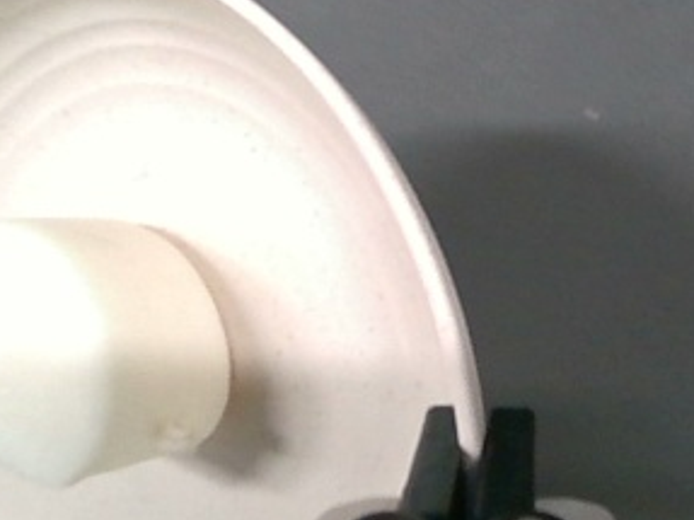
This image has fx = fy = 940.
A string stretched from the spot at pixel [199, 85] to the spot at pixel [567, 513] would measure 0.112 metres.
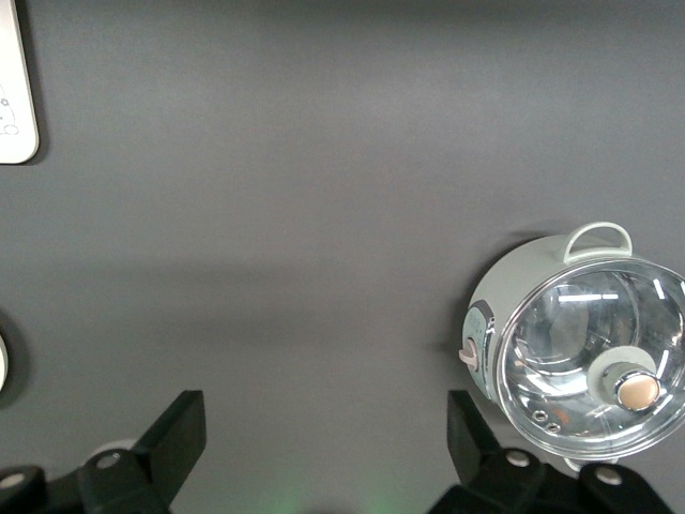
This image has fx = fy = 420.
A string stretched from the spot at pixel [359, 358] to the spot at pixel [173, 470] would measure 0.487 metres.
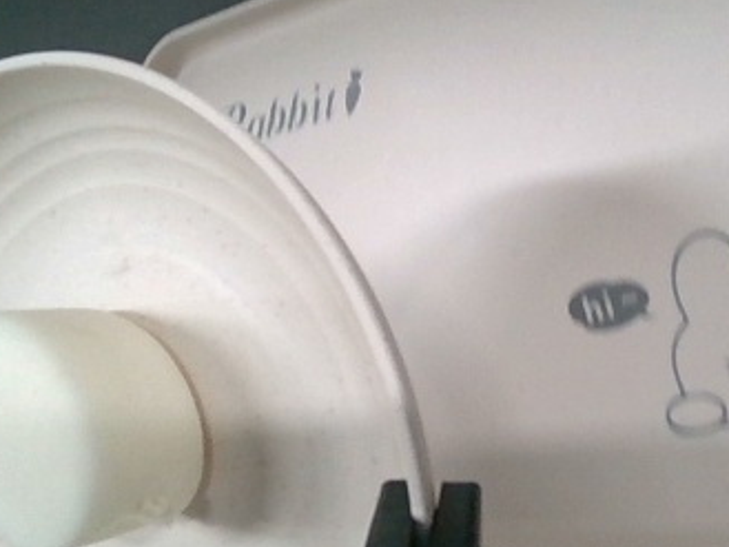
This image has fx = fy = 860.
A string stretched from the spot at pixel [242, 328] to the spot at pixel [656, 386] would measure 0.140 metres.
